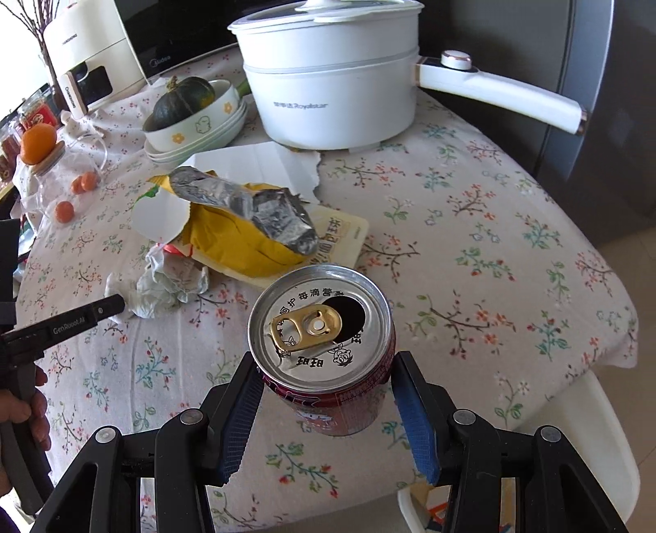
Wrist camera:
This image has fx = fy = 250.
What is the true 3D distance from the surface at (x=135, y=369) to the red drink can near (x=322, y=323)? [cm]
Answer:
Best guess: 23.2 centimetres.
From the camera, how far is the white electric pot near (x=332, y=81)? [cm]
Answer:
That's 26.2 centimetres.
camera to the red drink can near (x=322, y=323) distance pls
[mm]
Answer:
About 96 millimetres.
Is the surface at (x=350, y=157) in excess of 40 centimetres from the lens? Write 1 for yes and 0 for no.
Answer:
0
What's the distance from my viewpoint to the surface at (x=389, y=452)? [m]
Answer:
I'd estimate 0.170 metres.
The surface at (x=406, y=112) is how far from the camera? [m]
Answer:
About 0.328 metres from the camera.
